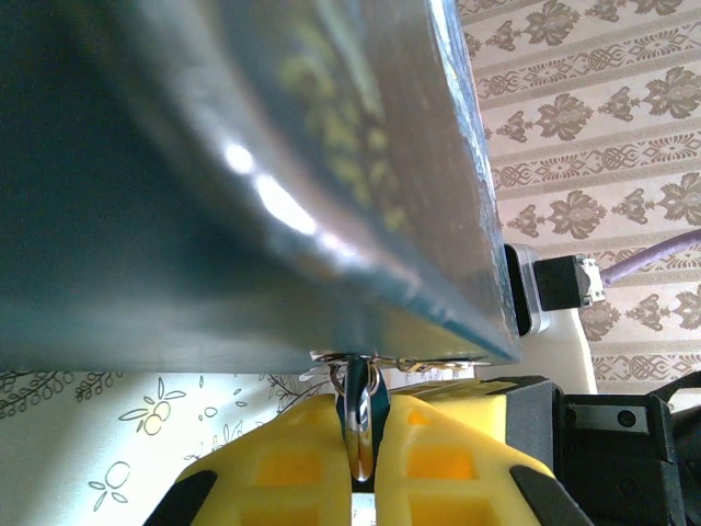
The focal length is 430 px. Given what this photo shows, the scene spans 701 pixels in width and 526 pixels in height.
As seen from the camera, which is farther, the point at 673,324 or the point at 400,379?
the point at 673,324

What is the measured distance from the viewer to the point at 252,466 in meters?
0.066

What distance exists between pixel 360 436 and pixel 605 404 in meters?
0.129

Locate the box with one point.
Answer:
[219,164]

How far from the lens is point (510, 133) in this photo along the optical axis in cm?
62.8

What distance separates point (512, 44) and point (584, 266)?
57.0cm

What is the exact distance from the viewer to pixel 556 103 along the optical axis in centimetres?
60.6

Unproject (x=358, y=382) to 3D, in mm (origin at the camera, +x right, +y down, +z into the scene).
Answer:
(1, 23, 81)

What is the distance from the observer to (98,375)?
92 mm

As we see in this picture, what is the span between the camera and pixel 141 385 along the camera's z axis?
0.102 m

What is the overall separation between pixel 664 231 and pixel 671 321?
0.383ft

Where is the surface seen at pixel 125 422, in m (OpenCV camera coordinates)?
(-0.053, 0.036, 0.097)

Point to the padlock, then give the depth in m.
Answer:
[359, 449], 0.073 m

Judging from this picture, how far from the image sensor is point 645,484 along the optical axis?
0.137 metres

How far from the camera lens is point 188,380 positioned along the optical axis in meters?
0.116

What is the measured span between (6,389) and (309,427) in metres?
0.055

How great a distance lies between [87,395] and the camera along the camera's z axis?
0.090 m

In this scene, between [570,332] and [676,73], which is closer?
[570,332]

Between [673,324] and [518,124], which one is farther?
[518,124]
